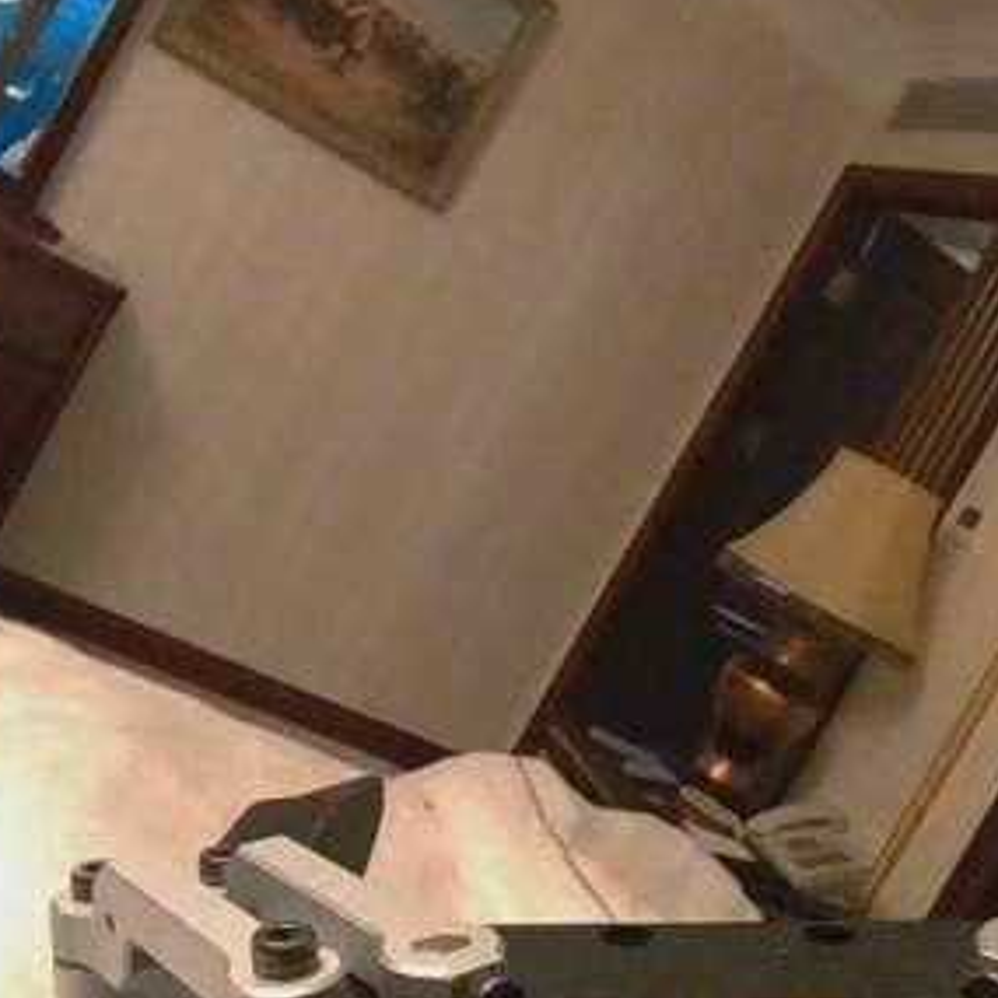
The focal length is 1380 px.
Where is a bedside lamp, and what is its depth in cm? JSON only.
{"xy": [842, 555], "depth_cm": 253.7}
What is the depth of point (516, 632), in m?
3.814
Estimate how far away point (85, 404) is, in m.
3.245
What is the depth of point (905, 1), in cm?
358.5
